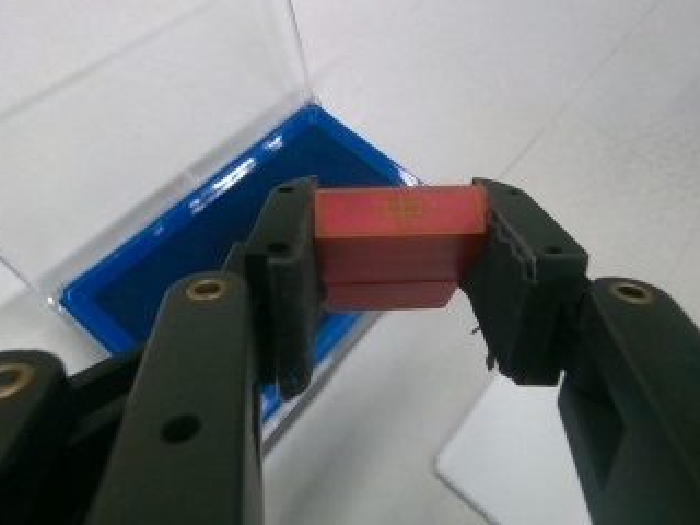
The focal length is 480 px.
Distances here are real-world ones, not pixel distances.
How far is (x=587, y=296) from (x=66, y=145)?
0.217 metres

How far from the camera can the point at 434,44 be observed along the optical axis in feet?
0.895

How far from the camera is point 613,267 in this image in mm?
218

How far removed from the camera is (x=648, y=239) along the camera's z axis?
0.751 feet

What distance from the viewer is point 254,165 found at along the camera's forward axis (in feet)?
0.652

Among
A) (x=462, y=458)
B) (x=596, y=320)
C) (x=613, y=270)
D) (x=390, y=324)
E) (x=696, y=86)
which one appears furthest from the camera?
(x=696, y=86)

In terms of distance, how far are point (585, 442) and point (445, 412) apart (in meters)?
0.106

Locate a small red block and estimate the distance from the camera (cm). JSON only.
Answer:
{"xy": [397, 232], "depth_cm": 8.1}

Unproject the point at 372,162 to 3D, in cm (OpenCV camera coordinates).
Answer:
(1.0, -4.4, 20.8)

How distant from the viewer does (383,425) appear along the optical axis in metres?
0.172

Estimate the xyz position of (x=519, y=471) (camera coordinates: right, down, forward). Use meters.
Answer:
(0.062, 0.076, 0.170)

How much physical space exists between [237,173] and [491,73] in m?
0.164

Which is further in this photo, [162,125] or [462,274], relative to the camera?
[162,125]

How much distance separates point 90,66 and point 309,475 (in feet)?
0.694

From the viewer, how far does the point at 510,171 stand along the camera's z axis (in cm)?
23.6

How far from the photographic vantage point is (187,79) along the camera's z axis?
0.769ft

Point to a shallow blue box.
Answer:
(173,267)

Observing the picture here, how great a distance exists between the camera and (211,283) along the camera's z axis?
77 mm

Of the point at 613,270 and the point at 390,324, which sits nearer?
the point at 390,324
